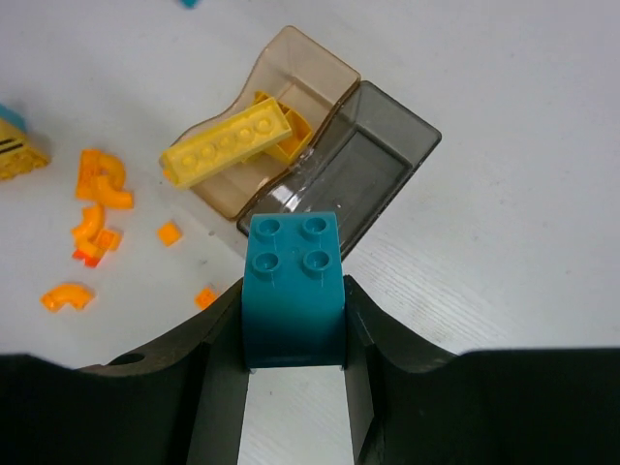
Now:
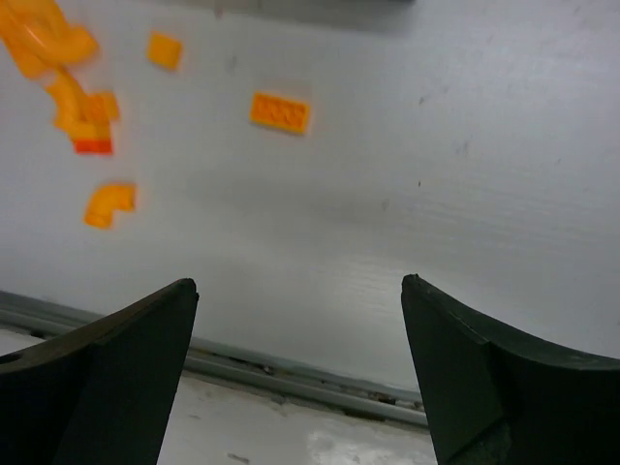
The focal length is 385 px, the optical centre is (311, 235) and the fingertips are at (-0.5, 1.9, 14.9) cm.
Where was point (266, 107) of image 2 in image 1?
[206, 299]
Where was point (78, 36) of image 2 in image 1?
[125, 194]
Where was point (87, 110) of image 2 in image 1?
[99, 236]
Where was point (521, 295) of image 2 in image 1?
out of view
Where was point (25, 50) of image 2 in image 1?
[87, 184]
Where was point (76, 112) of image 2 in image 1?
[91, 233]
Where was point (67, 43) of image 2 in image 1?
[115, 194]
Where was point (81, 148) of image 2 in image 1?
[77, 255]
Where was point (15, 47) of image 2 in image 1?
[82, 180]
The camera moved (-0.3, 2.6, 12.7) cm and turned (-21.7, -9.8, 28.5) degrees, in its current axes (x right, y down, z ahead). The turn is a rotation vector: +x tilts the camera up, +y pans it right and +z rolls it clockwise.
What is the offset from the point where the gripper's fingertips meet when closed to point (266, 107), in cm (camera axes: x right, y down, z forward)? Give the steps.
Match in image 1: (206, 299)
Lens distortion: small
With the camera's turn undone = (206, 299) rotated by (21.7, 9.8, -28.5) degrees = (279, 183)
Disparity in y = 183 - 107 = 76 px
Pixels from centre = 183 - 235 = -52 px
Depth = (focal length * move down - pixels from centre * move ahead) / disparity = (385 * 2.6 - (-52) * 12.7) / 76 = (1001 - (-660.4)) / 76 = 1661.4 / 76 = 21.9 cm
Right of the camera = (x - centre x) * depth / focal length = (266 - 311) * 21.9 / 385 = -2.6 cm
Down from the camera = (y - centre y) * depth / focal length = (107 - 235) * 21.9 / 385 = -7.3 cm
Offset = (right, down, depth) - fingertips = (-2.6, -7.3, 21.9) - (-0.5, 1.9, 14.9) = (-2.1, -9.2, 7.0) cm
If I closed now, would that point be between the fingertips? no
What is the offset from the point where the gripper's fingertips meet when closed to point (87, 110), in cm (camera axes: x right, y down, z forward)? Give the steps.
Match in image 1: (99, 236)
Lens distortion: small
With the camera's turn undone = (99, 236) rotated by (21.7, 9.8, -28.5) degrees = (162, 179)
Disparity in x = 162 - 87 = 75 px
Pixels from centre = 162 - 311 = -149 px
Depth = (focal length * move right - pixels from centre * move ahead) / disparity = (385 * (-0.3) - (-149) * 12.7) / 75 = (-115.5 - (-1892.3)) / 75 = 1776.8 / 75 = 23.7 cm
Right of the camera ~ -14.1 cm
Down from the camera ~ -7.7 cm
Offset = (right, down, depth) - fingertips = (-14.1, -7.7, 23.7) - (-0.5, 1.9, 14.9) = (-13.6, -9.6, 8.8) cm
If I closed now, would that point be between the fingertips? no
